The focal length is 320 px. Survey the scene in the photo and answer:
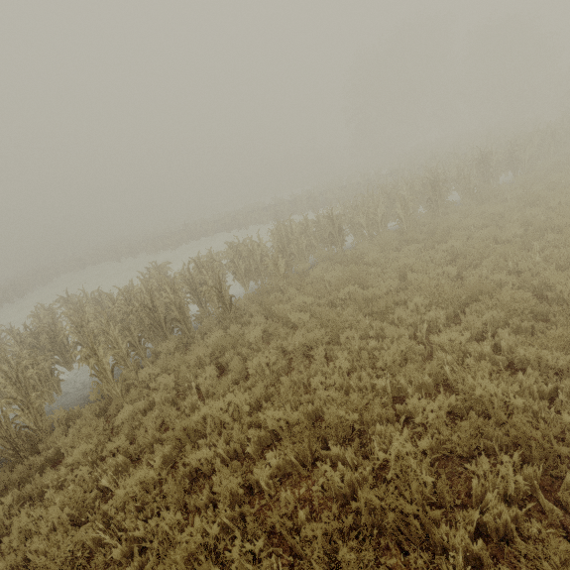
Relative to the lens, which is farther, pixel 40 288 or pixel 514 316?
pixel 40 288

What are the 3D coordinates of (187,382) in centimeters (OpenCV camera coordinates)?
(-219, 218, 705)

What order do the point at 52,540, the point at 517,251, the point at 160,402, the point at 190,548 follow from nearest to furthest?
1. the point at 190,548
2. the point at 52,540
3. the point at 160,402
4. the point at 517,251

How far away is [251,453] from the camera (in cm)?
467

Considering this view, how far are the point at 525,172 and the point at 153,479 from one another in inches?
717

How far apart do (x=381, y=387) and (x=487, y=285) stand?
10.6ft

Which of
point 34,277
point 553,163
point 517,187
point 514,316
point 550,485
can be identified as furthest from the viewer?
point 34,277

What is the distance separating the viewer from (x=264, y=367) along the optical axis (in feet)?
20.3

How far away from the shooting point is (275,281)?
10080mm

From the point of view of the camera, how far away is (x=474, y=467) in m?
3.39

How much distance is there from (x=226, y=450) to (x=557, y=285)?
619 centimetres

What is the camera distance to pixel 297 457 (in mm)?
4434

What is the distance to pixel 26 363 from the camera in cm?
713

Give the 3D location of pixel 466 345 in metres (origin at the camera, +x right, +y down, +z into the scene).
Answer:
(2.96, 0.99, 5.30)

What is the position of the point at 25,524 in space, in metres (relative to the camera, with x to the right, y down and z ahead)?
(-3.67, 3.39, 4.36)

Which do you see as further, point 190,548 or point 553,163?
point 553,163

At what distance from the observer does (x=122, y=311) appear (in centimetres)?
1056

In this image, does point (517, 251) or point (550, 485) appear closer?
point (550, 485)

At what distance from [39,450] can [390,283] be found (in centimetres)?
849

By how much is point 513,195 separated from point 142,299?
535 inches
